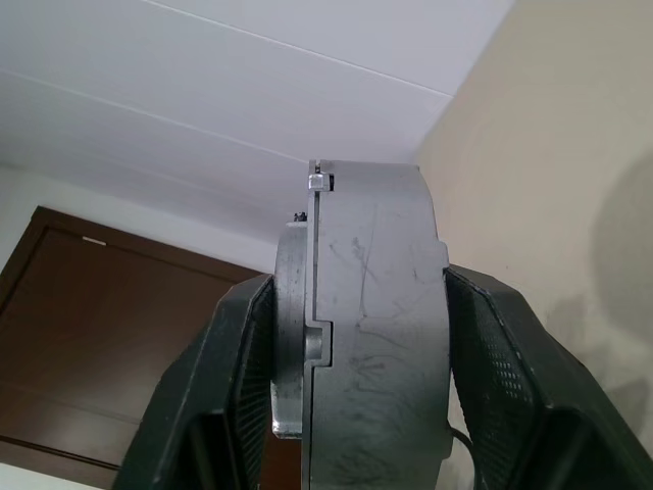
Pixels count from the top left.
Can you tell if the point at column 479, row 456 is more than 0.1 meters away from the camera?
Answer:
No
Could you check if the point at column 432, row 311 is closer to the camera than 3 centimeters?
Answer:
No
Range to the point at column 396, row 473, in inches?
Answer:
3.1 inches
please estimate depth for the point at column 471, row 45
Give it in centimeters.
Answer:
60.5 centimeters
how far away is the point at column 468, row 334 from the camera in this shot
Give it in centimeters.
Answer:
7.9 centimeters
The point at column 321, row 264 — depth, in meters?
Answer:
0.085 meters
